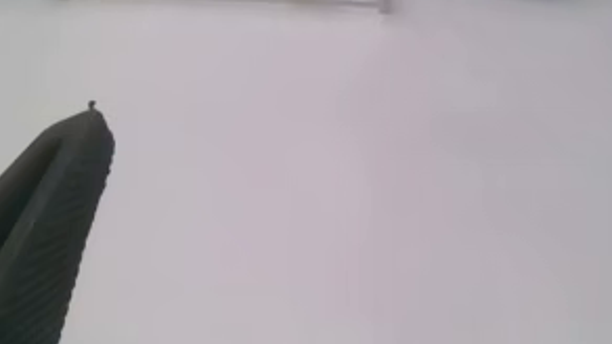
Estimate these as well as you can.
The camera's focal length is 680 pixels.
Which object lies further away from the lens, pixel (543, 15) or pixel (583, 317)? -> pixel (543, 15)
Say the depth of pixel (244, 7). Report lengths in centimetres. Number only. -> 48.4
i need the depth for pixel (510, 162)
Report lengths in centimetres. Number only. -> 37.0
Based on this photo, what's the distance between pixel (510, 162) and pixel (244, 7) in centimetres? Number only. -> 22.3
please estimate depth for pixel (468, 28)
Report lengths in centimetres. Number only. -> 47.8
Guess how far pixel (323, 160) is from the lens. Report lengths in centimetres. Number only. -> 36.5
